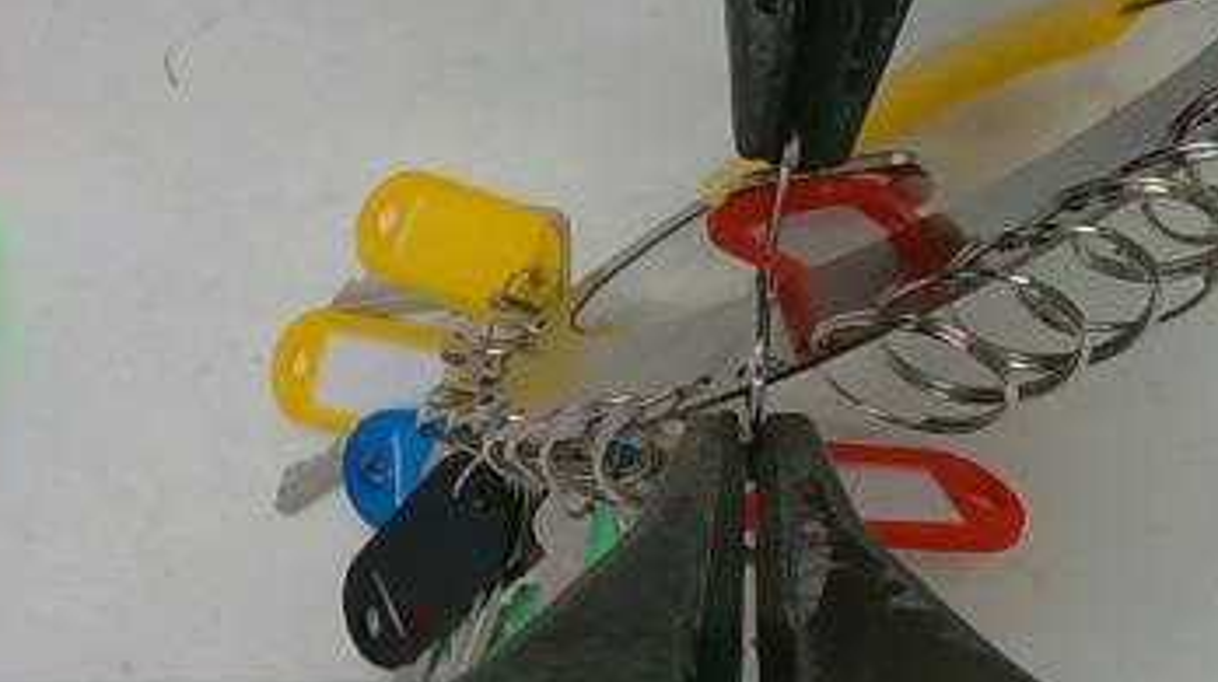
[request] In OpenGL-style texture coordinates with v = 0 at the bottom of the image, which has the smaller v, the blue tag at pixel (x=383, y=463) or the yellow tag at pixel (x=439, y=236)?
[reply] the blue tag
[request] Would the blue tag at pixel (x=383, y=463) get closer to the centre if the camera's view shifted left?
[reply] yes
